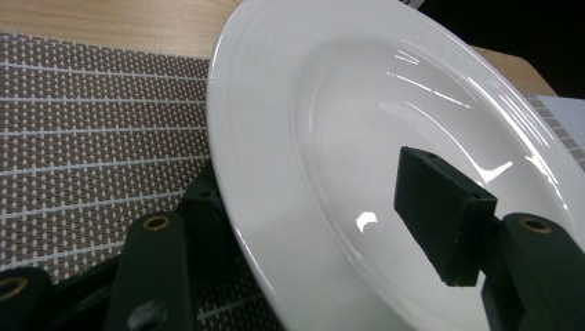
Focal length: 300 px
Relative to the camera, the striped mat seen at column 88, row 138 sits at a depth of 96 millimetres.
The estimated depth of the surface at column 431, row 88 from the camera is 180 millimetres.
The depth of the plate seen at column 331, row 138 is 134 millimetres.
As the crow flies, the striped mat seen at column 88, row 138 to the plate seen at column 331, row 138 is 92 millimetres.
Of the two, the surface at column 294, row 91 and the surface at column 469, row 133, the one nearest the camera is the surface at column 294, row 91.
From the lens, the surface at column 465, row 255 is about 74 millimetres away.
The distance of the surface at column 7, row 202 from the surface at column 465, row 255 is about 120 millimetres.
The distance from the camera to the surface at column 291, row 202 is 82 millimetres.
